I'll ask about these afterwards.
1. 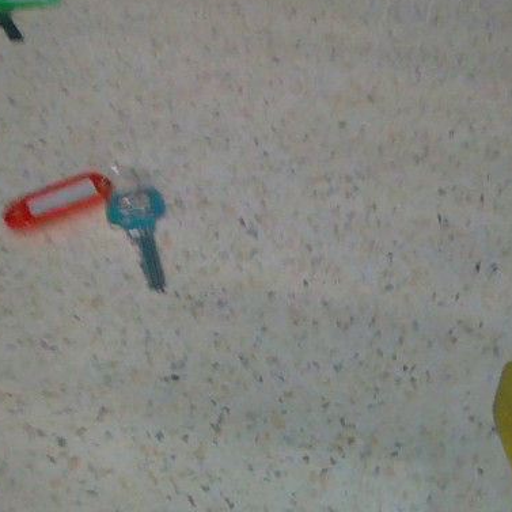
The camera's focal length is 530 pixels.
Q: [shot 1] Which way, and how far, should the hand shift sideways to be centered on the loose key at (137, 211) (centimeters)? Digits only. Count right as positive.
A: -3.9
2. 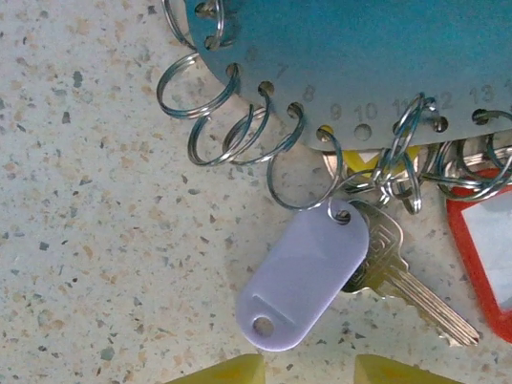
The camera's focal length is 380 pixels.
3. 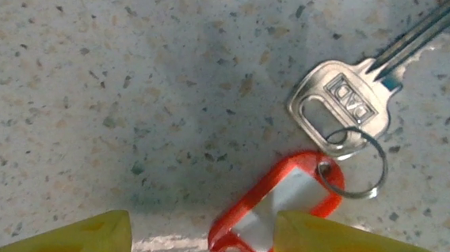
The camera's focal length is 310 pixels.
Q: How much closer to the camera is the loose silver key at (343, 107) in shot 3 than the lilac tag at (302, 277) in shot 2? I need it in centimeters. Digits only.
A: 2.3
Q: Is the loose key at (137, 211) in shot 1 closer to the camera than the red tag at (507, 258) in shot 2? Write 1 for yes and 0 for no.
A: 0
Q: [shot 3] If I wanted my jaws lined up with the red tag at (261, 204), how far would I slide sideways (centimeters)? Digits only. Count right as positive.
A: 1.8
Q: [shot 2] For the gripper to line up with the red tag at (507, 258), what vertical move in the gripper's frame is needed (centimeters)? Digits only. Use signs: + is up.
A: 2.3
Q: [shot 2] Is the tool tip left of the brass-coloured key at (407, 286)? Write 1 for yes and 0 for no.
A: 1
